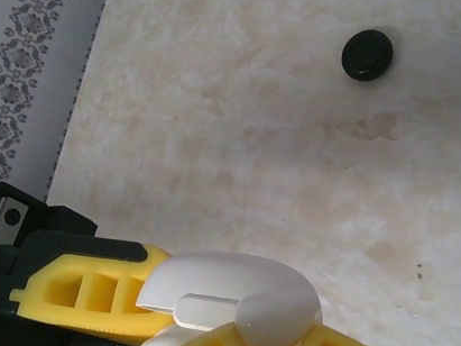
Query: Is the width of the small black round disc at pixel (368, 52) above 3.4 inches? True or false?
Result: false
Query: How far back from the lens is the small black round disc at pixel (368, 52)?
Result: 16.1 inches
